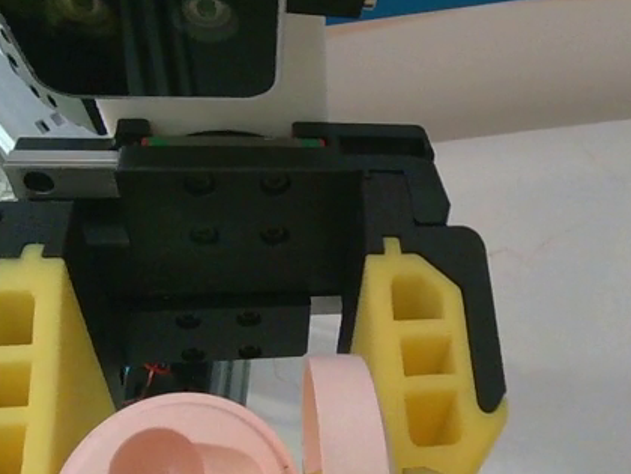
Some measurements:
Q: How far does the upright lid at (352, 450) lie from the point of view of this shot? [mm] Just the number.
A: 67
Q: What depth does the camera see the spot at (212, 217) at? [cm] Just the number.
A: 13.7
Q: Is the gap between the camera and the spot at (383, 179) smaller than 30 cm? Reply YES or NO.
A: YES.
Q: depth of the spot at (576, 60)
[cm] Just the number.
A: 67.8
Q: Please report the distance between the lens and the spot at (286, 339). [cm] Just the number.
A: 15.9
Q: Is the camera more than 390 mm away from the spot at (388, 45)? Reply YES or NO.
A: YES.
